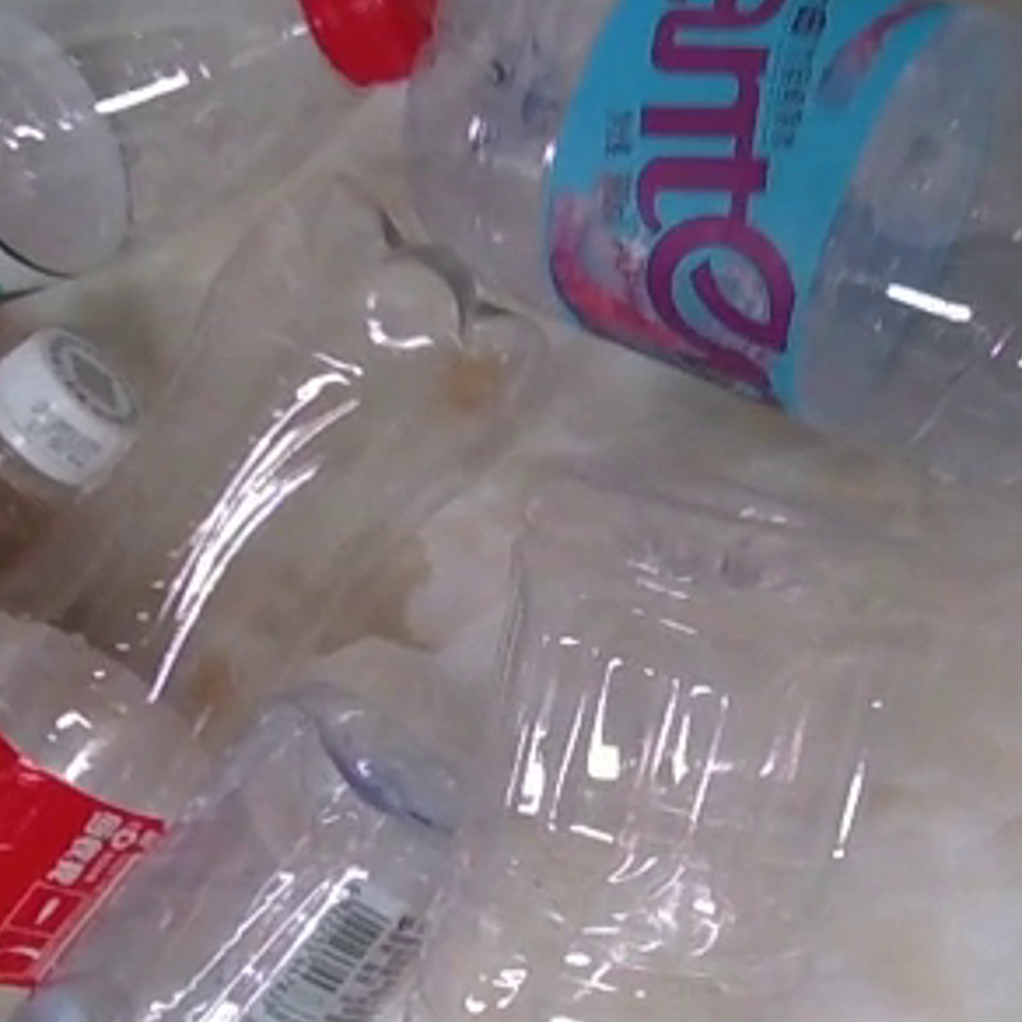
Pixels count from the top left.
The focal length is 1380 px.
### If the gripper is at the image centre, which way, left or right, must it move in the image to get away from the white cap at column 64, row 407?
right

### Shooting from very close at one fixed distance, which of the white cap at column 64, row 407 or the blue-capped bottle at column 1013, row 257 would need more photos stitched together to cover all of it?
the blue-capped bottle

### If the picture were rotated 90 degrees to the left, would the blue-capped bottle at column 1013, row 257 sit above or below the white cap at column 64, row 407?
above

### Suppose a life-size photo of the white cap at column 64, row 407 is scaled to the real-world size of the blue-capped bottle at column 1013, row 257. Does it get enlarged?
yes

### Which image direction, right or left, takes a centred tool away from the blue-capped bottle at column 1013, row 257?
left

